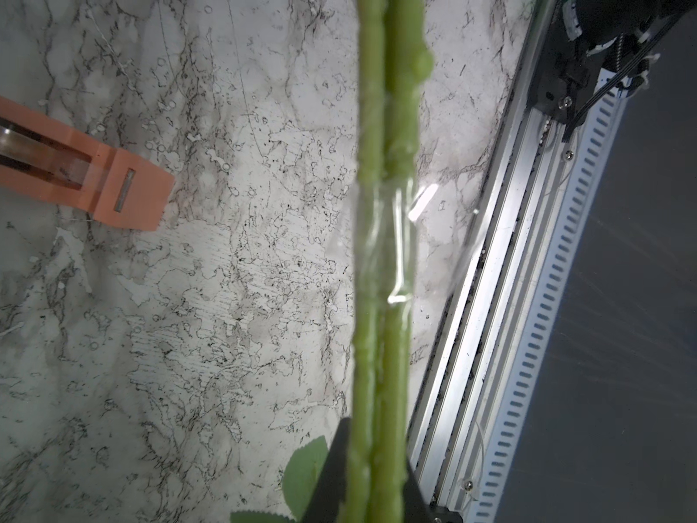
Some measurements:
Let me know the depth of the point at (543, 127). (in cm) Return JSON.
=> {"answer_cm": 30.6}
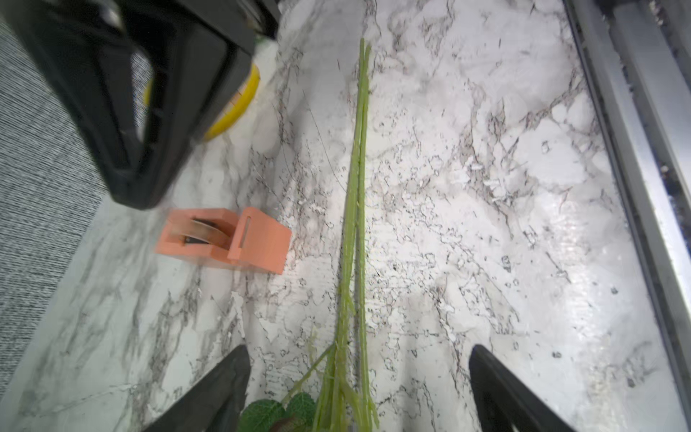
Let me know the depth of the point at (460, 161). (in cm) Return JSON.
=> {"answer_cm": 20.9}
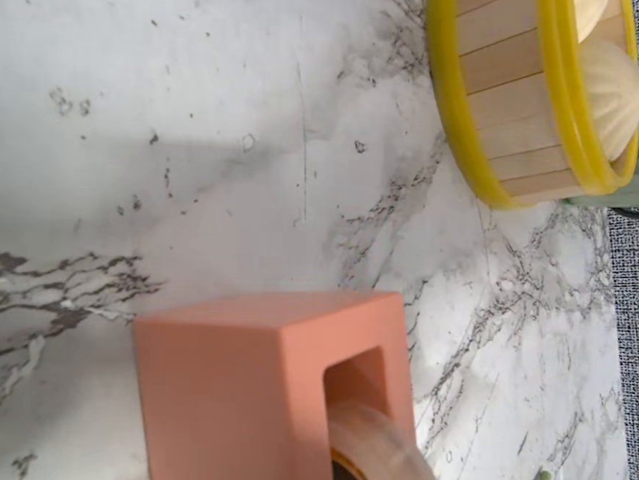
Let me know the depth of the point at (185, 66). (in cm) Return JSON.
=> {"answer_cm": 13.7}
